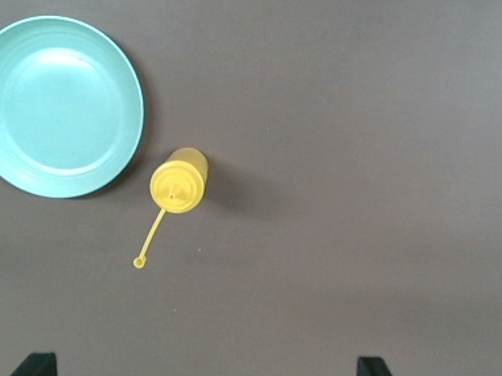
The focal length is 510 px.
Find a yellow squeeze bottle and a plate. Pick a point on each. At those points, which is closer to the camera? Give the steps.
Yellow squeeze bottle: at (179, 182), depth ≈ 44.5 cm
Plate: at (54, 107), depth ≈ 58.0 cm
Compare the depths: 44.5 < 58.0
Closer: yellow squeeze bottle
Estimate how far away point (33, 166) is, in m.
0.586
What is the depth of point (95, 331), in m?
0.632
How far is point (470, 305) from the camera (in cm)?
61.9
